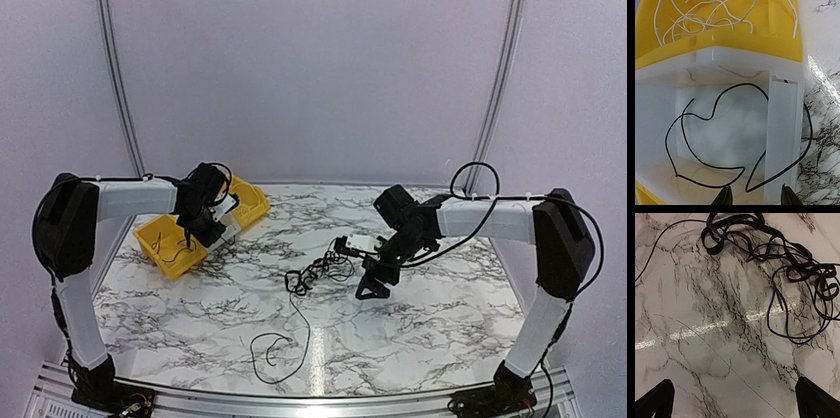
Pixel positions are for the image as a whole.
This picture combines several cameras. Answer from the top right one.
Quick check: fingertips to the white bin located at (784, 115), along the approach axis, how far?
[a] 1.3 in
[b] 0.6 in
[a] 1.3 in
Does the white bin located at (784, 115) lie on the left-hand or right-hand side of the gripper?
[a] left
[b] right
[b] right
